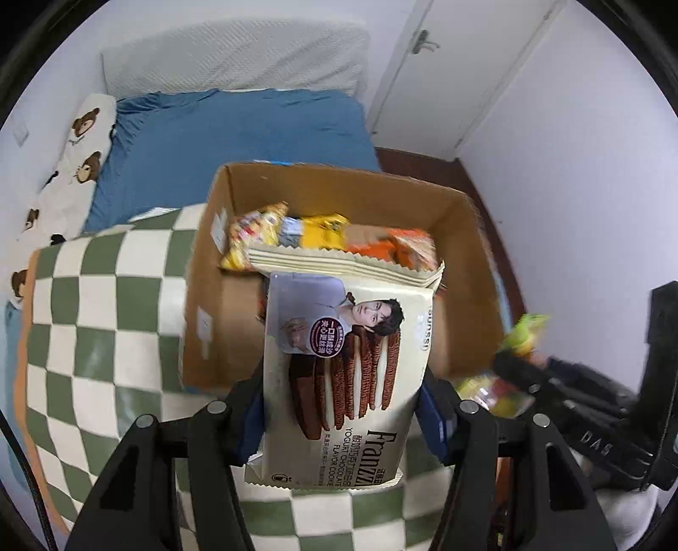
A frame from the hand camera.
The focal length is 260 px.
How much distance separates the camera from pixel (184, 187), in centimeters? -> 71.4cm
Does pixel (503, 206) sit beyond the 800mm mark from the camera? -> Yes
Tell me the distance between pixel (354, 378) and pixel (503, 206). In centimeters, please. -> 191.9cm
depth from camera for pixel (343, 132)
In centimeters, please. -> 97.7cm
